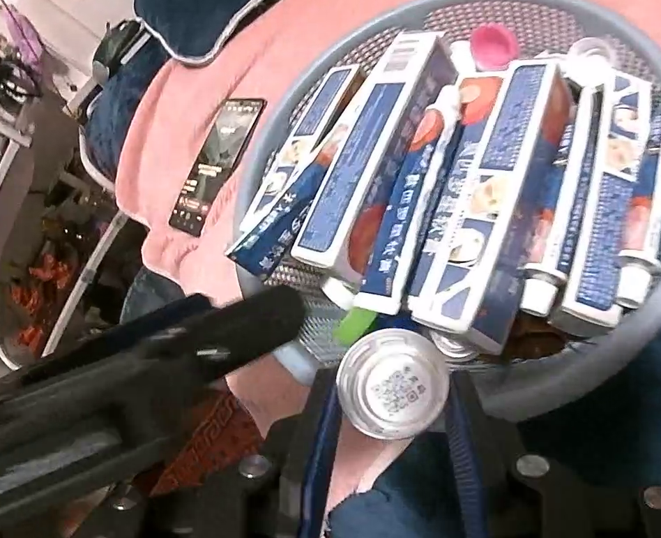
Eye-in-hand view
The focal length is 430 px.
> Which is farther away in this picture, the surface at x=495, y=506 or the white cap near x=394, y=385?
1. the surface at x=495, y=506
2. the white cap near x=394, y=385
2
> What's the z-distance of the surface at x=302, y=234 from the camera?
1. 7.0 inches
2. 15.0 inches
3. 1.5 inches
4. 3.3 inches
1
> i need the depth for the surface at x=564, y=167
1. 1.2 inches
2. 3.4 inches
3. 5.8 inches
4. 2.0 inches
3
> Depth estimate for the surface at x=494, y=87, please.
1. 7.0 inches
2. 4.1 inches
1
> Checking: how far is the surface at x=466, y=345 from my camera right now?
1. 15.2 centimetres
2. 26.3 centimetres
1
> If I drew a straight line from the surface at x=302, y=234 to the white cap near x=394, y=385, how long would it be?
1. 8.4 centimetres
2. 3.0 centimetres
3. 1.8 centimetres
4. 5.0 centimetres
1
